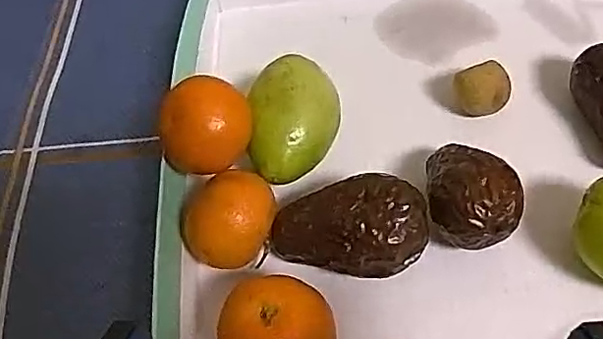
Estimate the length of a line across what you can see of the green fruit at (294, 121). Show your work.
Physical span ≈ 4.9 cm
Edge pixels: (293, 54), (295, 180)
Span in pixels = sqrt((295 - 293)^2 + (180 - 54)^2) = 126 px
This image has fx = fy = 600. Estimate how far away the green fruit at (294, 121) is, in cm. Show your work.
Distance = focal length * physical span / span in pixels = 600 * 4.9 / 126 = 23.3 cm
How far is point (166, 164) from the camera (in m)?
0.215
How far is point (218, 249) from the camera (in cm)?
20.0
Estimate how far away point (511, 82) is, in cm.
24.8
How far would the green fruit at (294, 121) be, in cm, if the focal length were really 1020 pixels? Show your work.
Distance = focal length * physical span / span in pixels = 1020 * 4.9 / 126 = 39.7 cm
